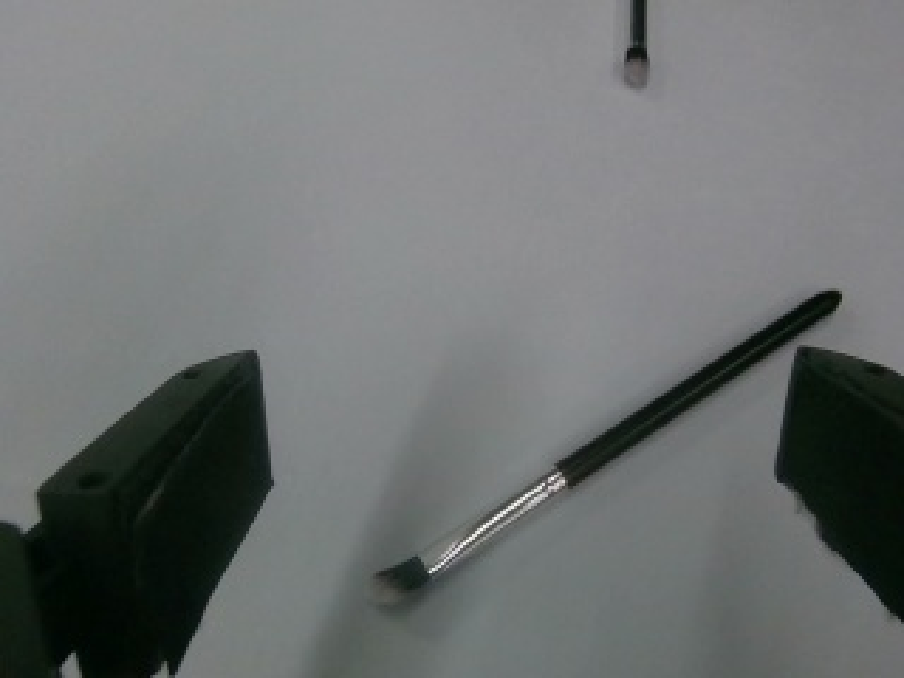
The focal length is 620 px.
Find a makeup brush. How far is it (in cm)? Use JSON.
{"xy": [399, 580], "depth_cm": 14.7}
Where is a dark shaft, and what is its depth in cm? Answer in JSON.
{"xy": [668, 405], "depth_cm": 16.5}
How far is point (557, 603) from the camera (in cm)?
14.8
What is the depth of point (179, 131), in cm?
19.8
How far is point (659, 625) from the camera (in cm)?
14.7
